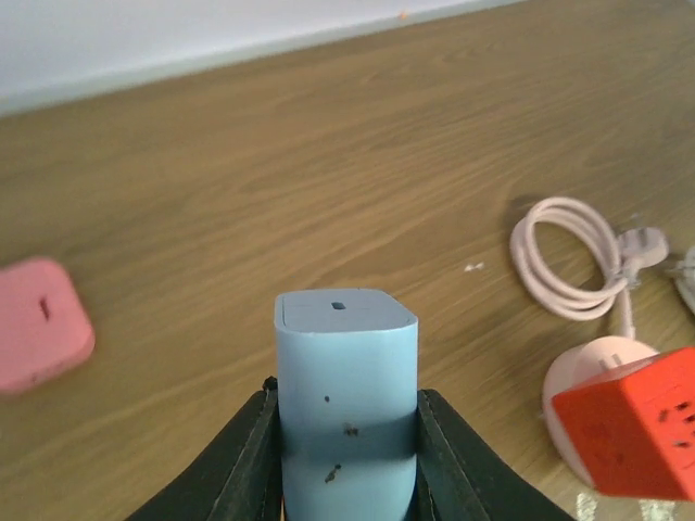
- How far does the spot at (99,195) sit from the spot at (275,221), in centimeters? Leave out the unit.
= 12.0
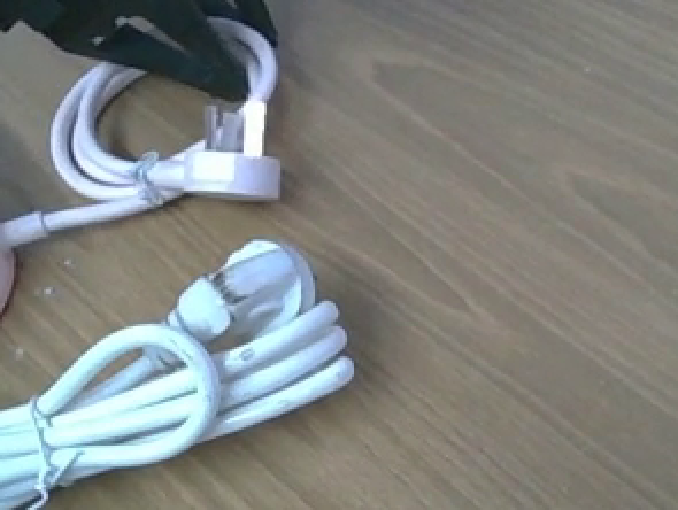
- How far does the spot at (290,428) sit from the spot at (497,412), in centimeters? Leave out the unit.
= 6.8
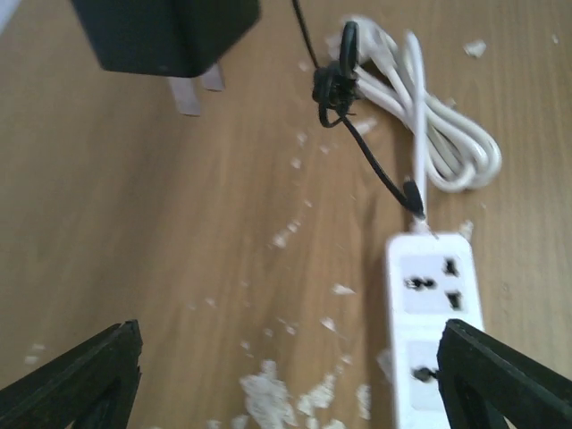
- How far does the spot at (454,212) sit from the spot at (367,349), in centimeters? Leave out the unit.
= 11.3
